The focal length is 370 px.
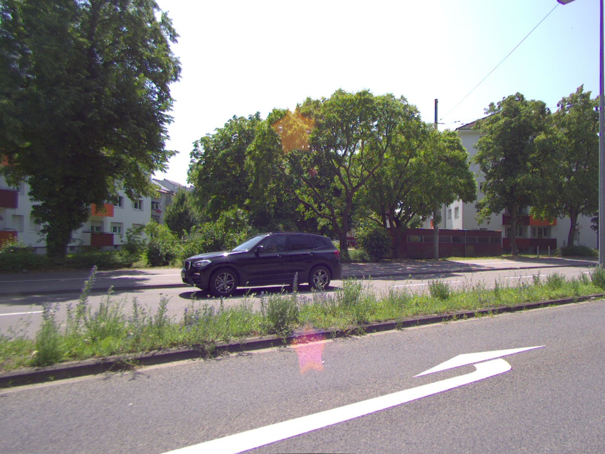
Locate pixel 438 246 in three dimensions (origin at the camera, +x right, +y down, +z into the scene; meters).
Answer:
(10.65, 1.47, 28.76)

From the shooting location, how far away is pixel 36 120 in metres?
13.3

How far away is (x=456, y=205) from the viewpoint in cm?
4556

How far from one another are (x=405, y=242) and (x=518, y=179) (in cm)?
880

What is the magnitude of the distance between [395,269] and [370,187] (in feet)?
21.8

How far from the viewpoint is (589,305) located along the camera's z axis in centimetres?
773

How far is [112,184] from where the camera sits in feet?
61.9

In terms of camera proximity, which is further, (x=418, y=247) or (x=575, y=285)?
(x=418, y=247)

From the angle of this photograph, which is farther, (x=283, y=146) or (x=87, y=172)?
(x=283, y=146)

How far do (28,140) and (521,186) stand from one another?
29.4 meters

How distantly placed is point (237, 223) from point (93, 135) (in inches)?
286

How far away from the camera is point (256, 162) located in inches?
840

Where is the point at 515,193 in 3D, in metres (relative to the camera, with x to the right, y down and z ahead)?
(15.79, -2.39, 27.04)

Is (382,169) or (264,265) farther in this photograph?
(382,169)

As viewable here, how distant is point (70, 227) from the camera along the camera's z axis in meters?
15.7

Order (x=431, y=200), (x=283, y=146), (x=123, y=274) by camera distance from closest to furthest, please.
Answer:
(x=123, y=274), (x=283, y=146), (x=431, y=200)

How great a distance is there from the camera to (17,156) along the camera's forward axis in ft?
54.0

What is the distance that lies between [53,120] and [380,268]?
13796mm

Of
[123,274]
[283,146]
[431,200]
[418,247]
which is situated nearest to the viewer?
[123,274]

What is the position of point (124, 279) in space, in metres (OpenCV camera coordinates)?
(-5.58, 1.59, 11.93)

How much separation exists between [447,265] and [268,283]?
12.6 meters

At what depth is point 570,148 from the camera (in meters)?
31.1

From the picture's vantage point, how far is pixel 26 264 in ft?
46.9
